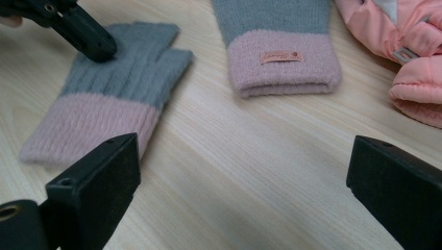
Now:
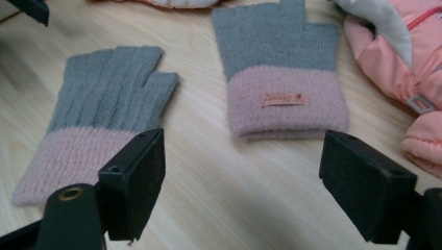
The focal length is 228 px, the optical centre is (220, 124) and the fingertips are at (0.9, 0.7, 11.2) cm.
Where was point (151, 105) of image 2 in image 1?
[163, 79]
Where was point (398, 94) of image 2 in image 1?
[385, 50]
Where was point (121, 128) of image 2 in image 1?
[131, 98]
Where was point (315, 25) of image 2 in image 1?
out of view
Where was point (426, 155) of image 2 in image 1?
[411, 97]
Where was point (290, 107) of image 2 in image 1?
[287, 63]
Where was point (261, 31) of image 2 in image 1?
[257, 2]
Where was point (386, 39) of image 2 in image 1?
[373, 1]
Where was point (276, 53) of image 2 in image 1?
[273, 20]
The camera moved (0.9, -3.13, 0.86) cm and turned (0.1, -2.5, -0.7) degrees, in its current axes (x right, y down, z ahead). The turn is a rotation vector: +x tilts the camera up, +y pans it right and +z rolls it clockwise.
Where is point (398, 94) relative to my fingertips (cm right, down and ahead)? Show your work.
In image 1: (385, 50)
Lens distortion: small
With the camera's turn undone = (385, 50) rotated by (-0.1, 2.5, 0.7) degrees = (401, 50)
Disparity in y = 50 - 94 = -44 px
Pixels from centre = 50 - 124 = -74 px
Depth = (focal length · move down - pixels from centre · move ahead) / disparity = (228 · (-3.13) - (-74) · 0.86) / (-44) = (-713.64 - (-63.64)) / (-44) = -650 / (-44) = 14.8 cm
Right of the camera ≈ 11.7 cm
Down from the camera ≈ -2.0 cm
Offset = (right, down, depth) - fingertips = (11.7, -2.0, 14.8) - (0.9, 0.7, 11.2) = (10.8, -2.7, 3.6) cm
Is that point where the fingertips would close? no
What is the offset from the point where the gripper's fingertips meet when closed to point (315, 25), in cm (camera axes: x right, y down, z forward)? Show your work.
In image 1: out of view, so can't triangulate
Depth ≈ 20.6 cm
Right of the camera ≈ 8.7 cm
Down from the camera ≈ -9.1 cm
Offset = (right, down, depth) - fingertips = (8.7, -9.1, 20.6) - (0.9, 0.7, 11.2) = (7.8, -9.8, 9.4) cm
Is that point where the fingertips would close? no
